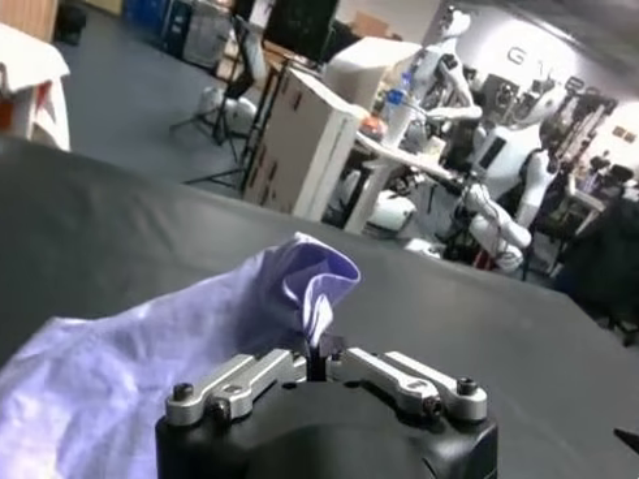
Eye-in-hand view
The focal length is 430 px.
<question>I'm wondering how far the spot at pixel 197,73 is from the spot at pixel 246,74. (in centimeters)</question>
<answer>It comes to 197.5 centimeters.</answer>
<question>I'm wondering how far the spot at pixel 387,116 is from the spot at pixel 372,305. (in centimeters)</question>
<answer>It comes to 123.3 centimeters.</answer>
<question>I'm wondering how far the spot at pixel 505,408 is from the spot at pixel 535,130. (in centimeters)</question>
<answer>It comes to 184.6 centimeters.</answer>
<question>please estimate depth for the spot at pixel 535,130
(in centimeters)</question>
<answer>Roughly 201.3 centimeters.</answer>
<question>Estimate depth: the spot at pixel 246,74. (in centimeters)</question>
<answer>Depth: 358.8 centimeters.</answer>
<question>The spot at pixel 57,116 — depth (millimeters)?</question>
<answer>1050 millimeters.</answer>
